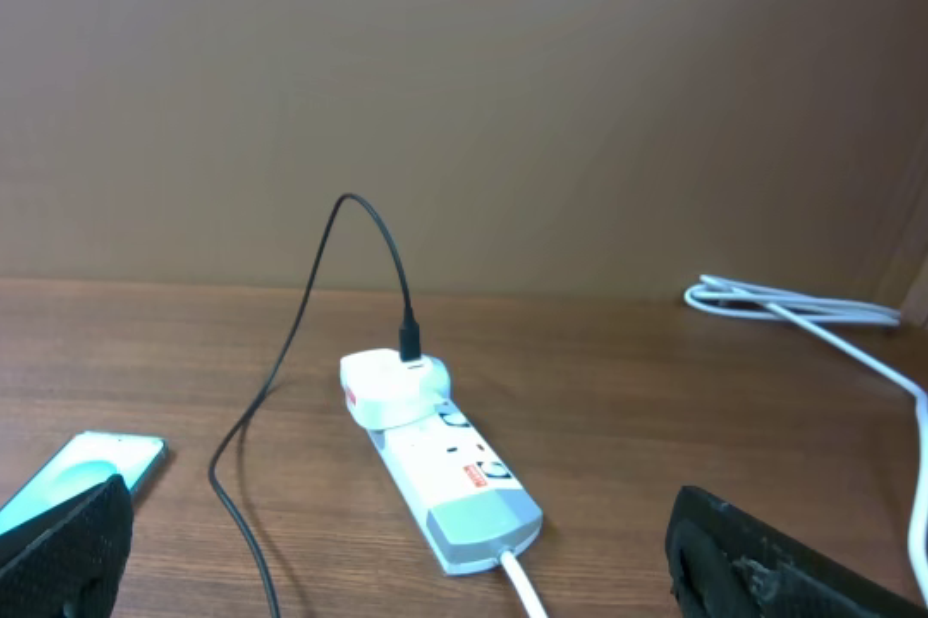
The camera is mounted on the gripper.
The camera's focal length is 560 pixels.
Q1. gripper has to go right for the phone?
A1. No

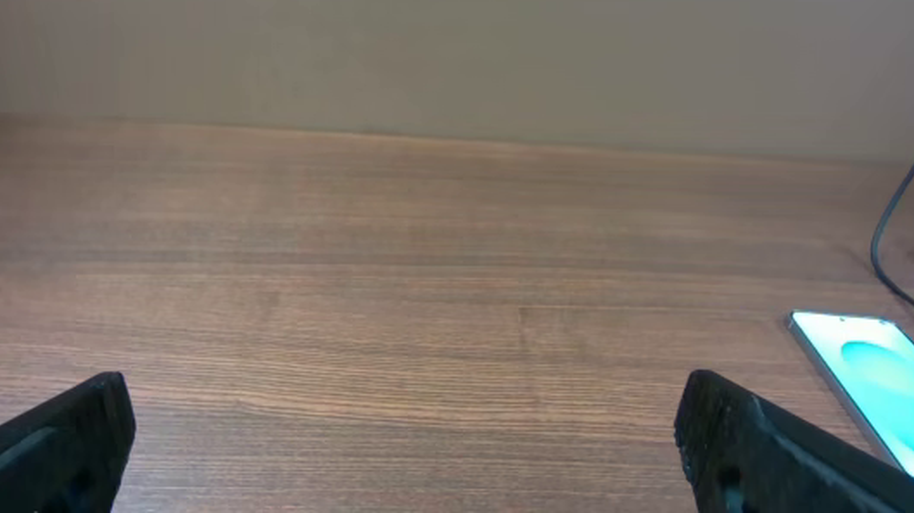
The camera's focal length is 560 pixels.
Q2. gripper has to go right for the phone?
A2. Yes

